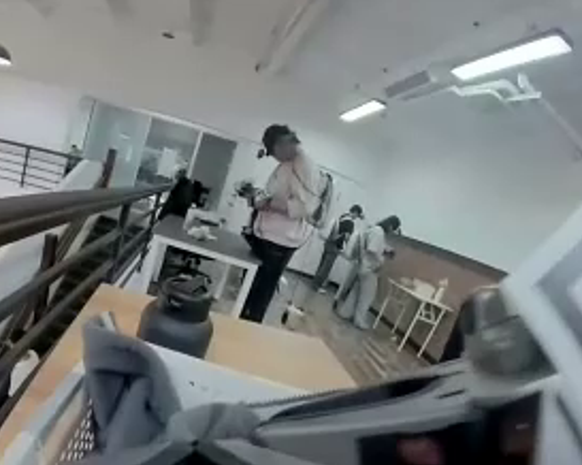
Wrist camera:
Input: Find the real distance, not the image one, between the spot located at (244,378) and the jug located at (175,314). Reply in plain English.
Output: Measured in 3D, the distance from the spot located at (244,378) to the jug located at (175,314) is 0.7 ft.
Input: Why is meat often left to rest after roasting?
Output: So it keeps its juices when cut.
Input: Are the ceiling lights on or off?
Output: They are on.
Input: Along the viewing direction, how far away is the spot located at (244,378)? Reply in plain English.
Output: The camera sees the spot located at (244,378) at a depth of 1.1 ft.
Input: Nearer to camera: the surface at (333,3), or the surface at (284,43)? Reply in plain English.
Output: Between the surface at (284,43) and the surface at (333,3), the nearer to the camera turns out to be the surface at (333,3).
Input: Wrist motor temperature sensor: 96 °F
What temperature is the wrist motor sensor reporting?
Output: 96 °F
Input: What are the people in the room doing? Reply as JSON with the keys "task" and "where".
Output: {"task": "standing and working with their hands", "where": "near the tables"}
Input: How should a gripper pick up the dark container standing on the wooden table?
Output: Grip it firmly and keep it upright.
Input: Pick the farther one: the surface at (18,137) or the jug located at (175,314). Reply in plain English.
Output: As for the surface at (18,137) and the jug located at (175,314), the farther away is the surface at (18,137).
